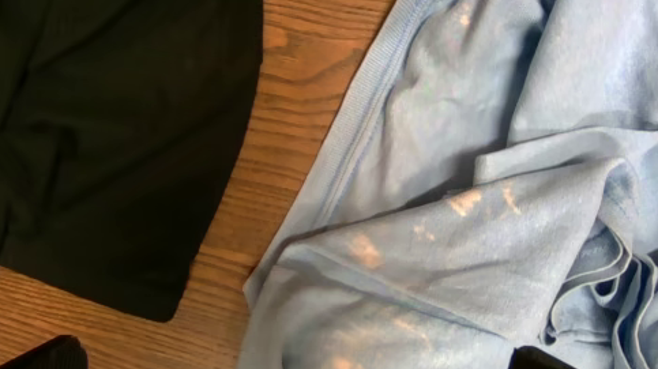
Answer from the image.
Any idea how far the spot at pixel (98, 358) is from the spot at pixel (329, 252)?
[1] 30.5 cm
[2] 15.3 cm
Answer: [2]
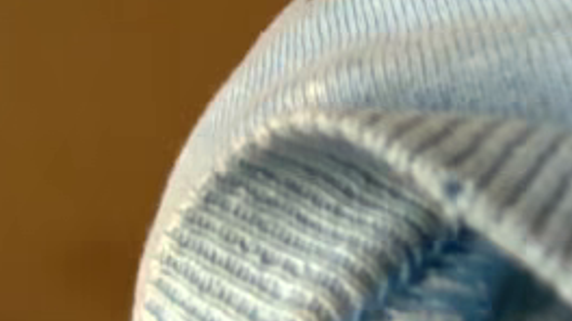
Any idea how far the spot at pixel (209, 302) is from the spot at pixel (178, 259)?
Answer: 0.7 cm
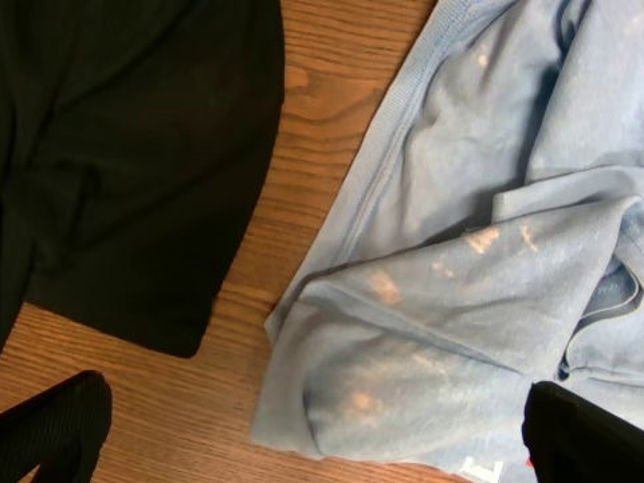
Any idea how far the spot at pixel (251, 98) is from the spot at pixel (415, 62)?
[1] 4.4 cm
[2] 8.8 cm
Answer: [2]
